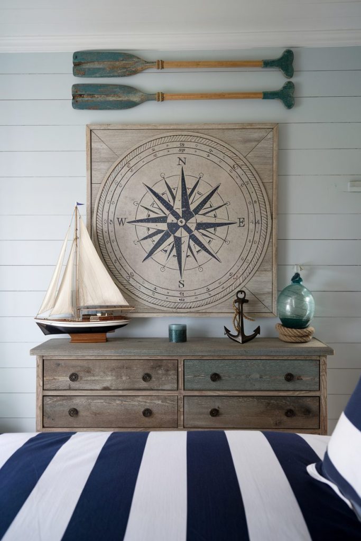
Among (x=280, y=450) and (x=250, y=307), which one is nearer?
(x=280, y=450)

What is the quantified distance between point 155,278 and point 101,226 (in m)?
0.45

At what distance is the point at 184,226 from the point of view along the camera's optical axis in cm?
252

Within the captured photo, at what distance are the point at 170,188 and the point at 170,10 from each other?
0.94 m

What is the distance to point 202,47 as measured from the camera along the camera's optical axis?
2.51m

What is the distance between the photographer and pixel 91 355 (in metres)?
2.16

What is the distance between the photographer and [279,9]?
2.26 meters

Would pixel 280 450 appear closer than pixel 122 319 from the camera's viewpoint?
Yes

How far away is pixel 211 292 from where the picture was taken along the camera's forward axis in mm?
2516

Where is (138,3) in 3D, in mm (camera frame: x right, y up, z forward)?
(-220, 1391, 2189)

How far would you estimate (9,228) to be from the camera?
2576 millimetres

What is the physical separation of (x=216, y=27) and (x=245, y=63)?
258mm

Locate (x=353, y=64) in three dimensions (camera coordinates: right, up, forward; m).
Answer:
(1.03, 1.22, 2.50)

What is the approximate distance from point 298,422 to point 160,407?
0.71m

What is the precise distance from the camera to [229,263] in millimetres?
2518

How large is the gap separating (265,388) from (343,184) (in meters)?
1.30

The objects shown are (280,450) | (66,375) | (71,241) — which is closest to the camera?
(280,450)

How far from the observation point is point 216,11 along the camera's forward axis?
228 centimetres

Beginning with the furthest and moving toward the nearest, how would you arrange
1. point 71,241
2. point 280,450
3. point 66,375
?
point 71,241 → point 66,375 → point 280,450

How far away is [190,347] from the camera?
2.18 meters

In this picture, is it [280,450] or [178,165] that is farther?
[178,165]

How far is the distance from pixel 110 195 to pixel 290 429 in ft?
5.37

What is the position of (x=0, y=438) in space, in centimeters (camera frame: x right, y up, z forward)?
(-52, -49, 121)
